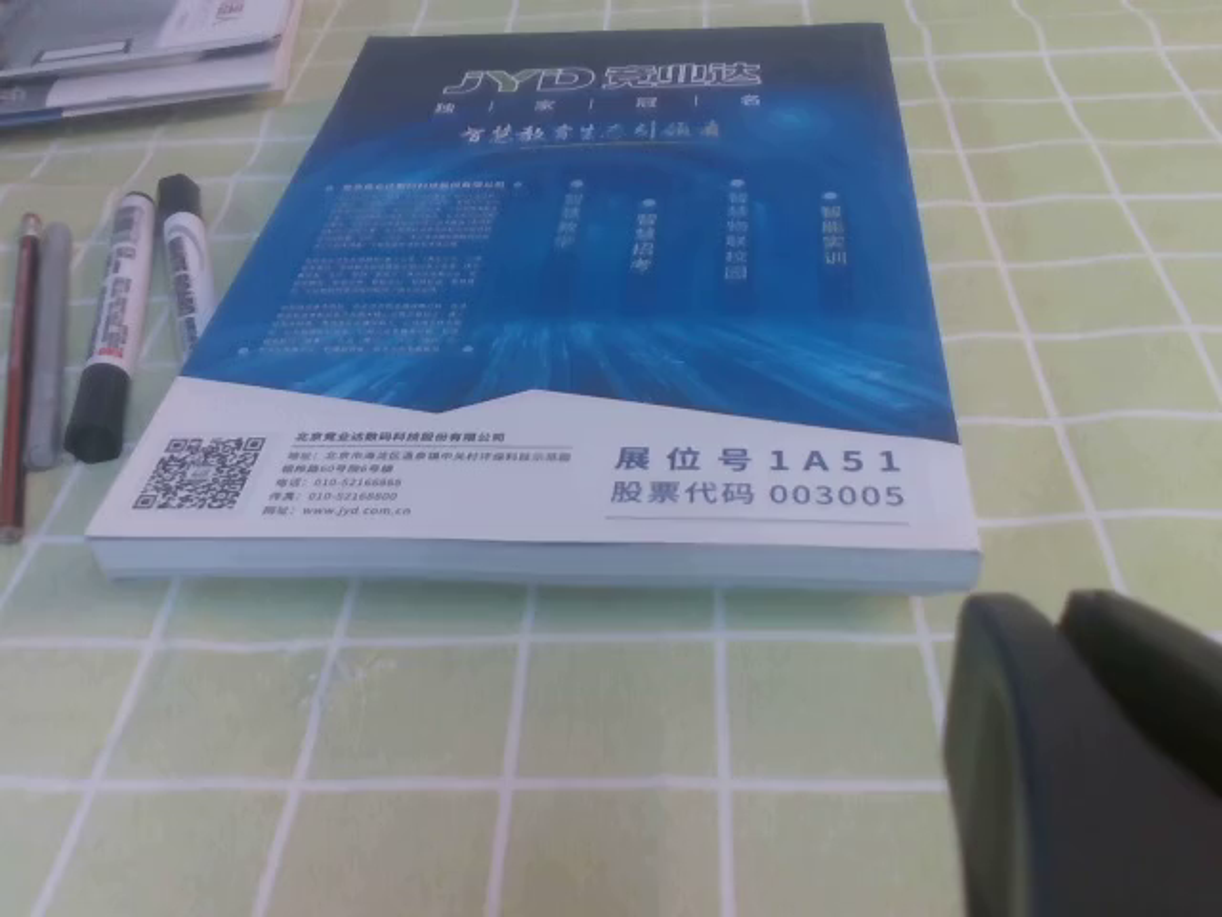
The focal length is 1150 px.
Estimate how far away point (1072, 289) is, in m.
0.377
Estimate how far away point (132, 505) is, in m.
0.289
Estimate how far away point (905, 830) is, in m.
0.242
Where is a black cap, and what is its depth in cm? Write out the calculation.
Position in the image: (96, 428)
Edge pixels: (74, 410), (123, 416)
Apparent size = √((123 - 74)² + (416 - 410)²) = 49 px
Real size ≈ 1.4 cm
Depth = focal length × real size / apparent size = 1150 × 1.4 / 49 = 32.9 cm
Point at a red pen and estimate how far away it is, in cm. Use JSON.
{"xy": [31, 228], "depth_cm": 44.8}
